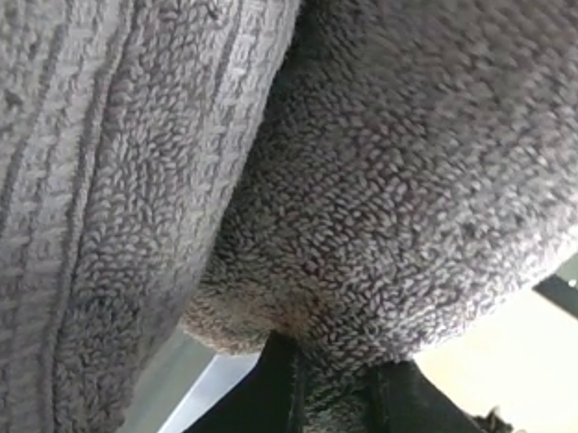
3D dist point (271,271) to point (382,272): 1.9 cm
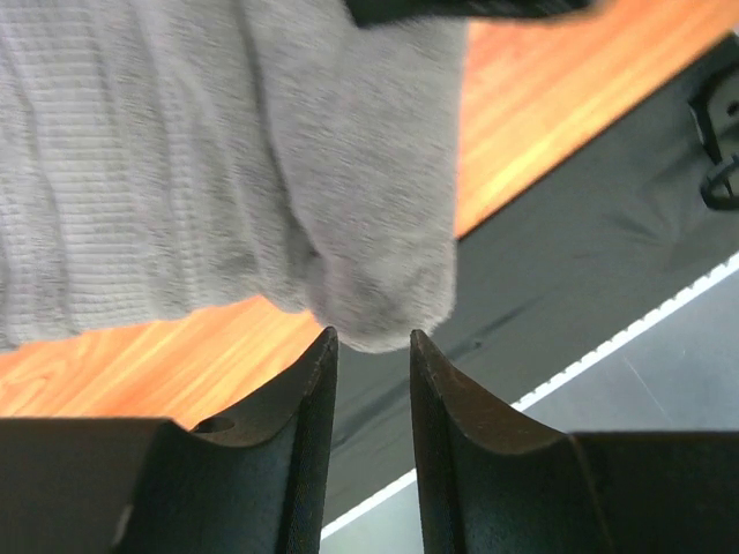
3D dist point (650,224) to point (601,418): 14.3 cm
